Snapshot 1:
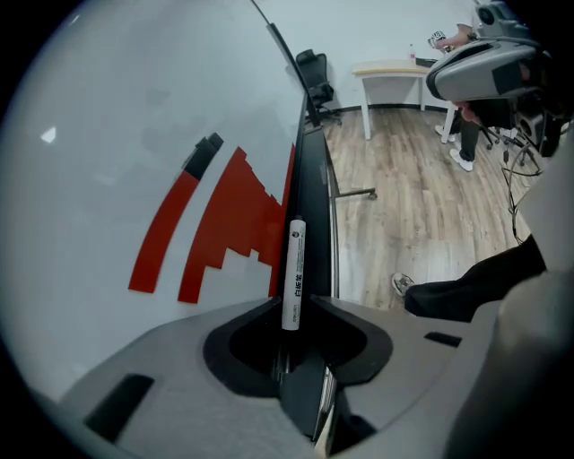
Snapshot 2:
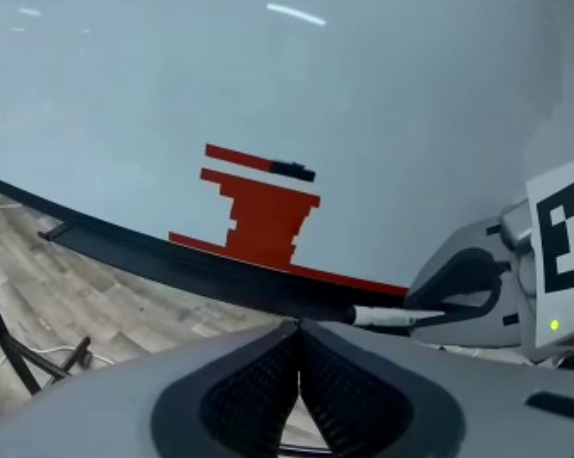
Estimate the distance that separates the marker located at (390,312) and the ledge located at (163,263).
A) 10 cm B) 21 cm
B)
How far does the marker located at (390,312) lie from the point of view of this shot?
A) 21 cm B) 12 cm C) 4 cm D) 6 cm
A)
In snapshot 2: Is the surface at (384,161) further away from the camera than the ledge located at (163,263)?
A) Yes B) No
B)
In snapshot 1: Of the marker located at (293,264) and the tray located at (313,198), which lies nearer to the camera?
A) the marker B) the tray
A)
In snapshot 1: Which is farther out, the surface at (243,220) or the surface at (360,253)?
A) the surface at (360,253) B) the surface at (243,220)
A)
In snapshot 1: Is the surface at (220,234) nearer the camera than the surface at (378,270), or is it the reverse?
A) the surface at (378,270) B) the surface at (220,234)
B)
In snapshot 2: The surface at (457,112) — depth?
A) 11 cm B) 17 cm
B)
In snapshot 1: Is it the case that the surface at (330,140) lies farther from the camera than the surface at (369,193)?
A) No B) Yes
B)
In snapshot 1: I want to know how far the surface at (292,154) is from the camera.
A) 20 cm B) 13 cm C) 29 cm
A)
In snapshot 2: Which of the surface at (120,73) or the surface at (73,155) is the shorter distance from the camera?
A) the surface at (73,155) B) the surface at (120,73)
B)
